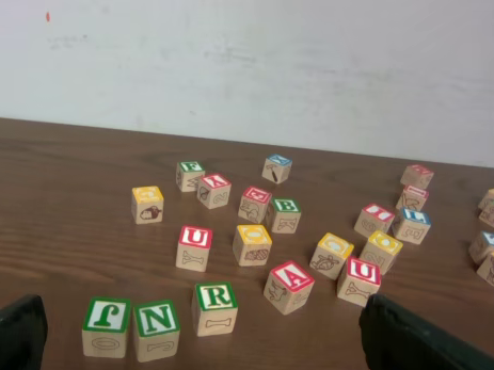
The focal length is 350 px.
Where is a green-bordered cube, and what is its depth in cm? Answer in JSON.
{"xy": [213, 304], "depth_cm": 27.1}
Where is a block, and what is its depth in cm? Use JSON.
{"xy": [107, 319], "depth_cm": 24.7}
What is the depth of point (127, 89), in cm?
57.2
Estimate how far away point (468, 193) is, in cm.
56.5
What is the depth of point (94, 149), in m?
0.531
